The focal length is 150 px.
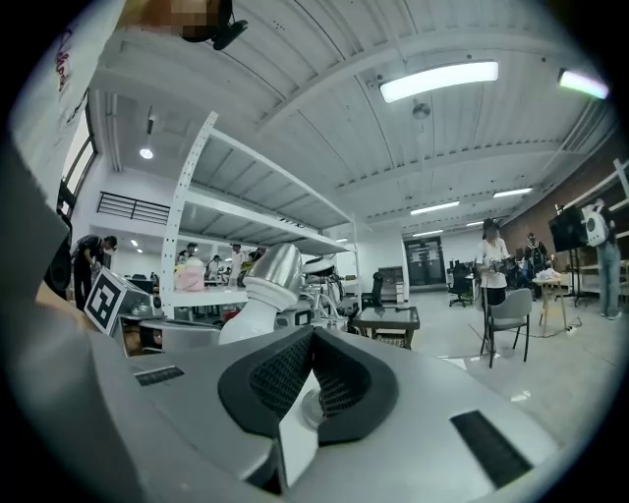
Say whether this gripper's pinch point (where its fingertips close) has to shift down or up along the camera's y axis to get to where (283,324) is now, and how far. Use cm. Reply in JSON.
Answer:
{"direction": "down", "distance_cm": 55.0}

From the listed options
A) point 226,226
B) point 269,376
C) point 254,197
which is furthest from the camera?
point 254,197

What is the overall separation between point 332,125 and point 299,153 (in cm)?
66.8

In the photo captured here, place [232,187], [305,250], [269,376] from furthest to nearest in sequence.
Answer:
1. [305,250]
2. [232,187]
3. [269,376]

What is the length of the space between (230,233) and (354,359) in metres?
1.210

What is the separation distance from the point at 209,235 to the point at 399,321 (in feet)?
5.767

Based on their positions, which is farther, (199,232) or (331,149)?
(331,149)

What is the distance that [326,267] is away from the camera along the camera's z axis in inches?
53.57

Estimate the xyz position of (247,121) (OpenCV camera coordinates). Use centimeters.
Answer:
(-81.2, -155.4, 135.1)

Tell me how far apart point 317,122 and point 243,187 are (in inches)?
49.71

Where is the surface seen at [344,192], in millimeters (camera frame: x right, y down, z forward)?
(599, -1184, 2850)

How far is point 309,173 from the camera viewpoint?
246.1 cm

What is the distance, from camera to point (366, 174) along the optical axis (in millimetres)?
2498

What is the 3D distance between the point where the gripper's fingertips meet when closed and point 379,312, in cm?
172.9

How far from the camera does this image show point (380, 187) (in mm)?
2883

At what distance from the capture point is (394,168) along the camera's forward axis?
2.258 metres

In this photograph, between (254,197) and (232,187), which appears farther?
(254,197)

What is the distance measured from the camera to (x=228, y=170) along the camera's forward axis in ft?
2.981

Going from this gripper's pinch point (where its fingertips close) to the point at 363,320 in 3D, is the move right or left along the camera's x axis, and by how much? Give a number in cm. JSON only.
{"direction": "right", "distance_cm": 46.9}

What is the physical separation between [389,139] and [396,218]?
2.791m

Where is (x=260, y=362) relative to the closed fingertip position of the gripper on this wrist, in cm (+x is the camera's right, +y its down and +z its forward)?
(-1.9, 0.1, -4.7)

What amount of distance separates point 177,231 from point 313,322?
126.5 cm

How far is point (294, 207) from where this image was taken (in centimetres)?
159.0

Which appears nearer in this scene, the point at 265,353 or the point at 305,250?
the point at 265,353

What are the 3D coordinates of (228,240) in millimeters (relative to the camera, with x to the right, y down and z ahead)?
(-752, -90, 1184)

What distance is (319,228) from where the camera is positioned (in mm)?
2321

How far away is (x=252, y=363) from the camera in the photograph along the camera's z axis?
58 millimetres
